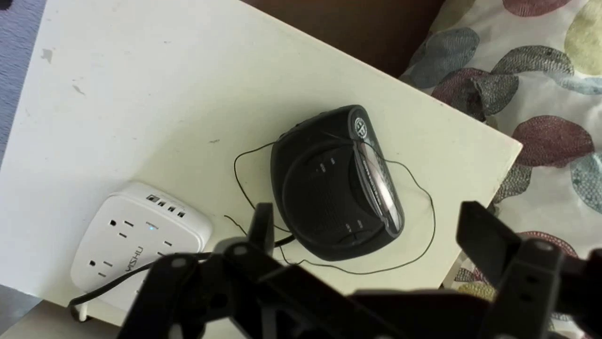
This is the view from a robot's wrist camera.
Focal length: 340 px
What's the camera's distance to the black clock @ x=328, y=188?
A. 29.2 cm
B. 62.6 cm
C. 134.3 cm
A. 29.2 cm
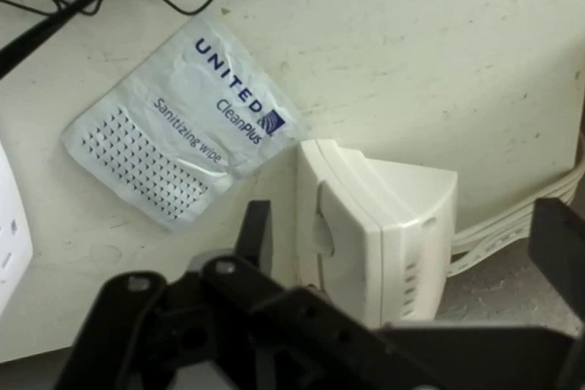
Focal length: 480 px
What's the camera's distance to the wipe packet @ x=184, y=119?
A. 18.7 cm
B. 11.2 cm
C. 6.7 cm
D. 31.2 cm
A. 18.7 cm
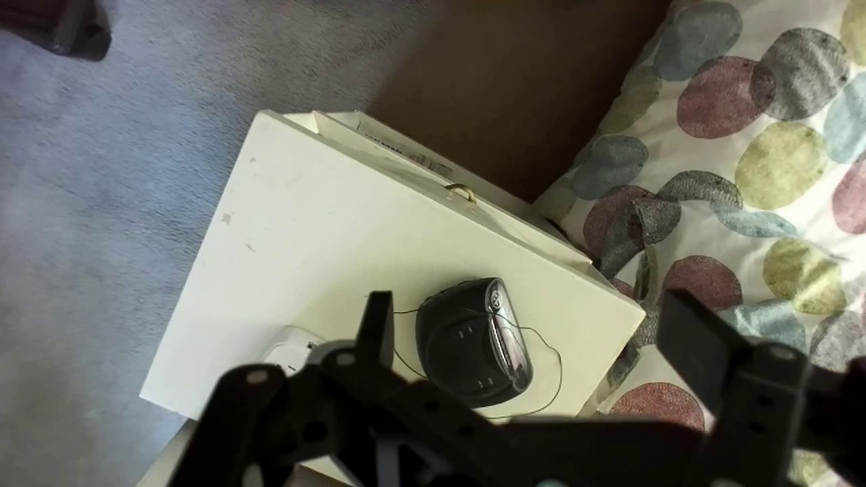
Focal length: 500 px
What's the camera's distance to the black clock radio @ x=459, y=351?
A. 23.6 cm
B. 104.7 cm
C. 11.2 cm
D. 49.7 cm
D. 49.7 cm
